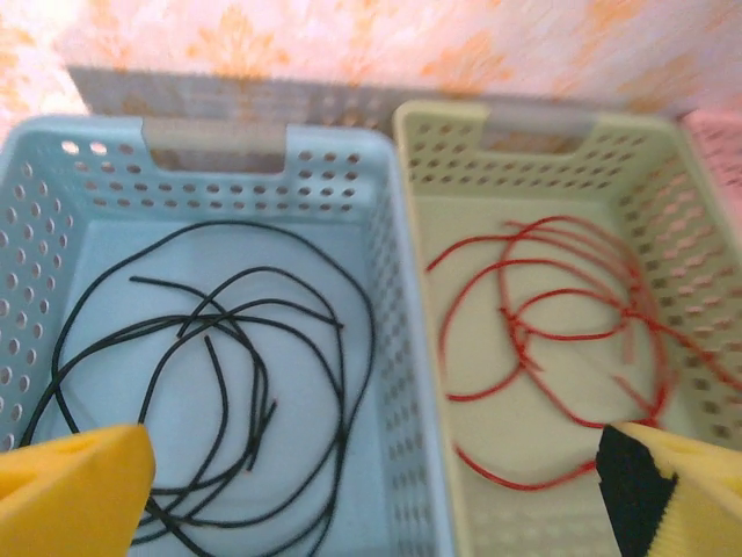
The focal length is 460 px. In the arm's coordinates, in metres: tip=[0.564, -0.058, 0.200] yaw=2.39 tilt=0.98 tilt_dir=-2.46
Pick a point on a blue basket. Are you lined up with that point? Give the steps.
Blue basket: pixel (388, 232)
Going straight down, the gripper lands at: (312, 502)
Gap right in the picture: about 0.032 m
Gap up in the picture: about 0.137 m
Picture right, in the arm's axes = (cos(yaw), sin(yaw)) = (cos(2.39), sin(2.39)) = (-0.731, 0.683)
Picture up, in the arm's axes = (-sin(yaw), cos(yaw)) = (-0.683, -0.731)
Move = gap right * picture right + gap up * picture up = 0.032 * (-0.731, 0.683) + 0.137 * (-0.683, -0.731) = (-0.117, -0.078) m
Target = tip + move = (0.564, -0.058) + (-0.117, -0.078) = (0.447, -0.136) m
Distance to move = sqrt((-0.117)^2 + (-0.078)^2) = 0.141 m
Lined up (within 0.02 m)? 0.141 >= 0.02, so no
